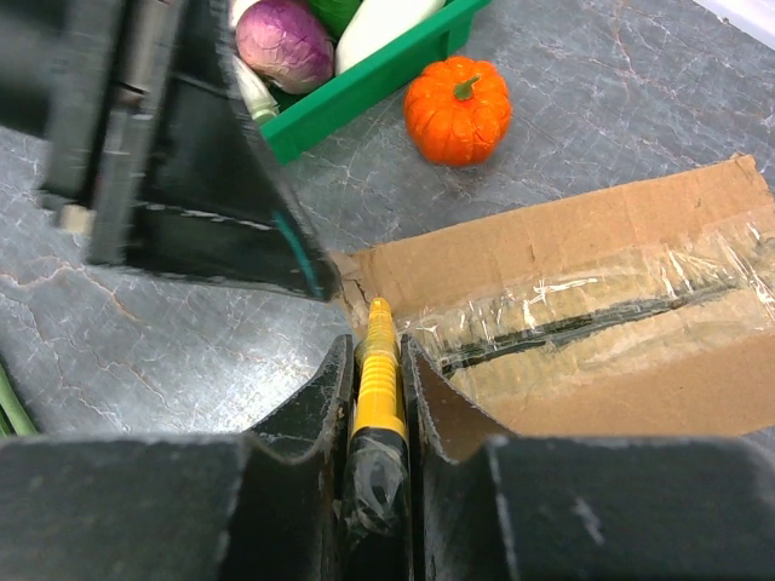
### Which is it for the box seen at 607,311 to reach the small orange pumpkin: farther from the camera, or closer to it?
farther

### Which way across the photo must the box seen at 607,311 be dragged so that it reaches the small orange pumpkin? Answer right or left.
left

### Does the small orange pumpkin exceed the width that fits between gripper fingers opened to 100mm? (Y/N)
N

### To put the box seen at 607,311 at the small orange pumpkin, which way in the frame must it move? Answer with up or down.
up

